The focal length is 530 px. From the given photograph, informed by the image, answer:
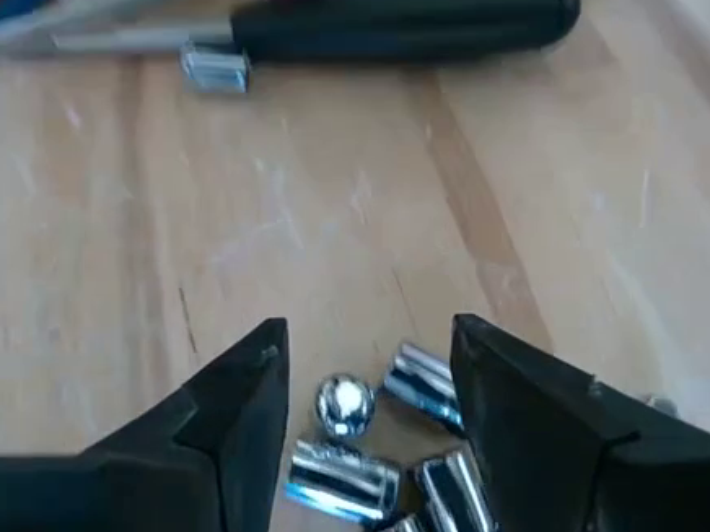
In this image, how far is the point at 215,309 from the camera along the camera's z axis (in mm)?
150

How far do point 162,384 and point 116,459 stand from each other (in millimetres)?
111

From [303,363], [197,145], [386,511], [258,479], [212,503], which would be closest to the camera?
[212,503]

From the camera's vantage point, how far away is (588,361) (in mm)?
158

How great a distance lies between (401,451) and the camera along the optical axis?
0.141 meters

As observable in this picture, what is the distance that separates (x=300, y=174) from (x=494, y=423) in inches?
4.20

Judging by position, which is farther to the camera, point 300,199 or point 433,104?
point 433,104

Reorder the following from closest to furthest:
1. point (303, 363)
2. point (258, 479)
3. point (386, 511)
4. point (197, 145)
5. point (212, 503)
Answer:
point (212, 503) → point (258, 479) → point (386, 511) → point (303, 363) → point (197, 145)

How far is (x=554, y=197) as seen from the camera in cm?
17.8

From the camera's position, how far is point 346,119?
0.181m

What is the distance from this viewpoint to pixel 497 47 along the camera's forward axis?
0.181 m

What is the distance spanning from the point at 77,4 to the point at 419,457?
0.187 m

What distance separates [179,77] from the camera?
0.180 m

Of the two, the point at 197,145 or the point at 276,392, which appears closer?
the point at 276,392

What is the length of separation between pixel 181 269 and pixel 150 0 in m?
0.104

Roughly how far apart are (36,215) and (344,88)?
0.110 metres

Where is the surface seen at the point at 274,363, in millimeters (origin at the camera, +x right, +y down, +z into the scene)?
(-14, 17, 90)

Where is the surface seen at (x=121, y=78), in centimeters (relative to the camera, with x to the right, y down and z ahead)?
(-8.2, -6.5, 17.7)

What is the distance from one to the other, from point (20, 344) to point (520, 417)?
0.428ft

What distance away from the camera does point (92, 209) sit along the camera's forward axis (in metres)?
0.157

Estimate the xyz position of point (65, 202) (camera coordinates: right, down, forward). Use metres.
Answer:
(-0.090, -0.020, 0.157)

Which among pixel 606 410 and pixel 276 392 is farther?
pixel 276 392

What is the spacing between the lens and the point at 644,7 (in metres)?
0.220
